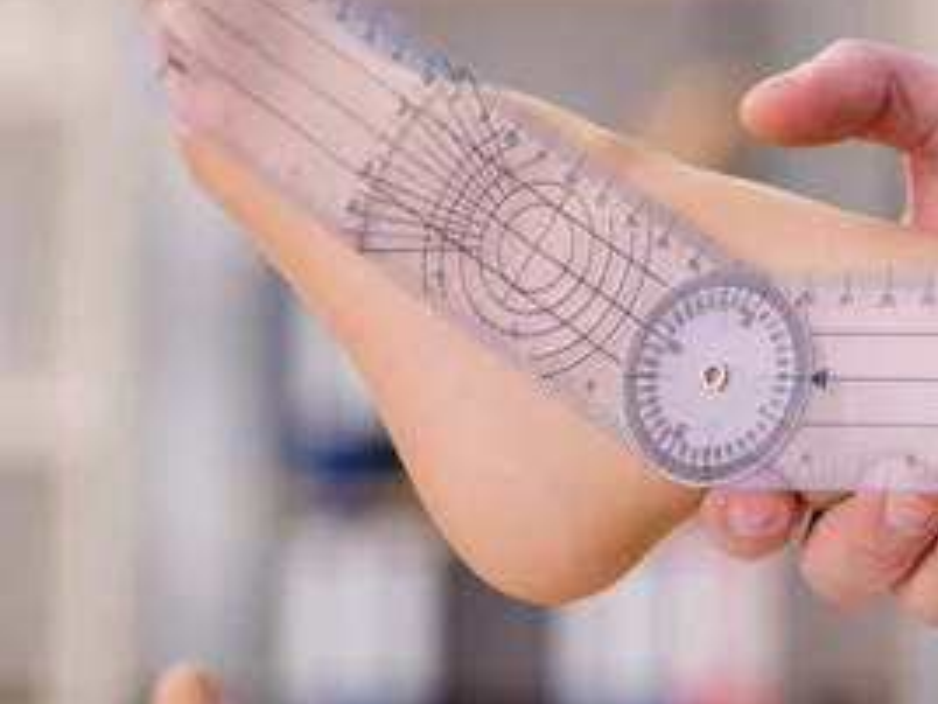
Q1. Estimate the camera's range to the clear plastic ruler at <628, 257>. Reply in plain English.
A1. Around 875 millimeters.

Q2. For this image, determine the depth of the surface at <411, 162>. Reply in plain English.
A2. The camera is 897 millimeters from the surface at <411, 162>.

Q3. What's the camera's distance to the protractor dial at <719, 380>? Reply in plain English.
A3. Estimated at 863 millimeters.

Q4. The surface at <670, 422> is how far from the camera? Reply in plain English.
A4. Estimated at 872 millimeters.

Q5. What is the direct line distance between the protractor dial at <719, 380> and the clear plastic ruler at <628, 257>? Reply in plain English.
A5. Around 37 millimeters.

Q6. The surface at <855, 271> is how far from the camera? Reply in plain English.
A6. I'd say 862 millimeters.

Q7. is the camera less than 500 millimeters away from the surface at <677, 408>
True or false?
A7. false

